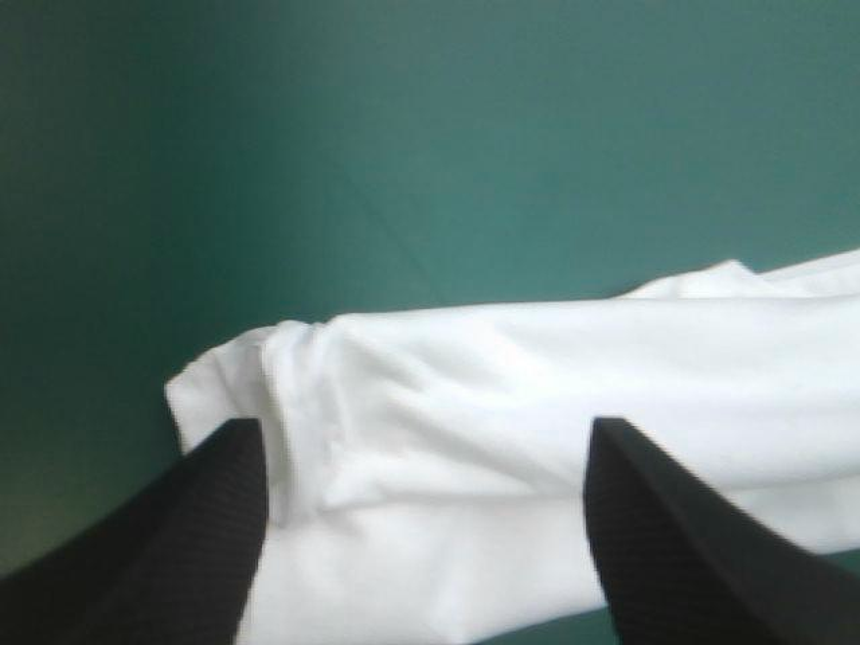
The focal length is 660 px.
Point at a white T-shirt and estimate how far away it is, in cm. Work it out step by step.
Pixel: (425, 430)
Edge pixels: (510, 304), (553, 617)
Apparent size = sqrt((553 - 510)^2 + (617 - 304)^2) = 316 px
Physical size: about 12.9 cm
Distance from the camera = focal length * physical size / apparent size = 660 * 12.9 / 316 = 26.9 cm
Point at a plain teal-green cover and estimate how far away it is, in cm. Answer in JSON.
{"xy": [222, 168], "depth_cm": 28.2}
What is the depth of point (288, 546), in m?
0.267
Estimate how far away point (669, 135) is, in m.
0.310
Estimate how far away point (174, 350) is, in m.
0.271
